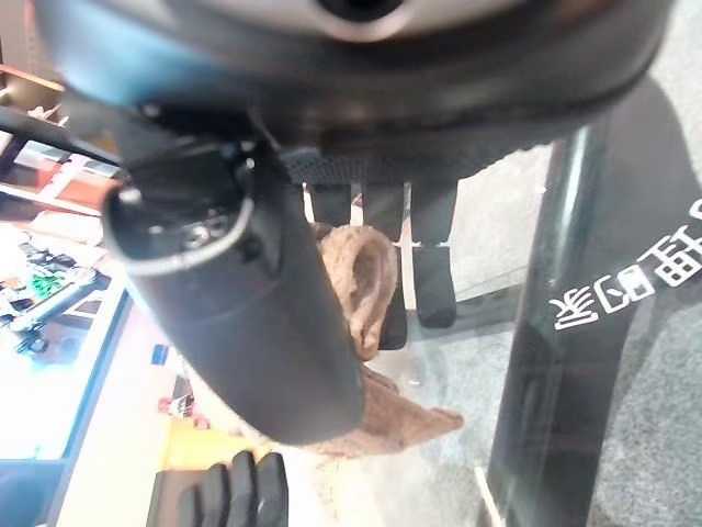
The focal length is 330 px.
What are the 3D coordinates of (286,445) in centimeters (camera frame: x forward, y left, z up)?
(9.2, 1.8, -4.8)

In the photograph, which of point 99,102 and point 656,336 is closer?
point 99,102

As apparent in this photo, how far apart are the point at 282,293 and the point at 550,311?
8.29 inches

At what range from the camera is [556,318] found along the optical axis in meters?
0.212

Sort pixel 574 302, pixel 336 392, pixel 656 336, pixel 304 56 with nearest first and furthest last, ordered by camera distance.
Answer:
pixel 304 56 < pixel 336 392 < pixel 574 302 < pixel 656 336

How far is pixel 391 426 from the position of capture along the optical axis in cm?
13.9

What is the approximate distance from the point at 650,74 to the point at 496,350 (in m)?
0.519

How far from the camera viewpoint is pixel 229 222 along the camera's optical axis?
56mm

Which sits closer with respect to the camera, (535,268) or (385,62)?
(385,62)

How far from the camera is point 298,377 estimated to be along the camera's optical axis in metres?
0.077

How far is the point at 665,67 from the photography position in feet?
0.633

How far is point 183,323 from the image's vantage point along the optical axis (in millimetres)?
62

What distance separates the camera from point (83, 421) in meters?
1.366

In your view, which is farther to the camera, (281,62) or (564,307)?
(564,307)

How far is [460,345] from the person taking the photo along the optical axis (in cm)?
71.7

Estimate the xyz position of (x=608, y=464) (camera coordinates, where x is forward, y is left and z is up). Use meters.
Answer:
(0.447, -0.353, -0.264)

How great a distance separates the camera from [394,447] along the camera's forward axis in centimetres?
14.5

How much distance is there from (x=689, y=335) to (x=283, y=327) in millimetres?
546

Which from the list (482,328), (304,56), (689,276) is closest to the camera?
(304,56)

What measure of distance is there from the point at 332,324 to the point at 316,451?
0.199 feet

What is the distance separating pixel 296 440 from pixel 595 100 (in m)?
0.099

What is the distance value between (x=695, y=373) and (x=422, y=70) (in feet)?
1.797

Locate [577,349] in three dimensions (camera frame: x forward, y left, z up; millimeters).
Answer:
(202, -140, -48)
